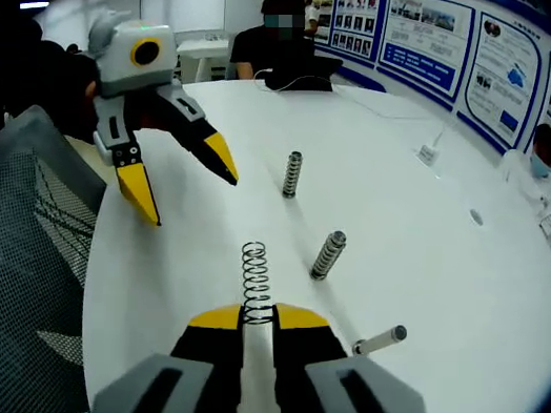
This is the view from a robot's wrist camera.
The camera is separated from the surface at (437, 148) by 0.485 m.
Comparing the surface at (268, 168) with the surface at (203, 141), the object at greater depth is the surface at (268, 168).
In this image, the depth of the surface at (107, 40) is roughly 0.104 m.
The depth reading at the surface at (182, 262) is 0.187 m.
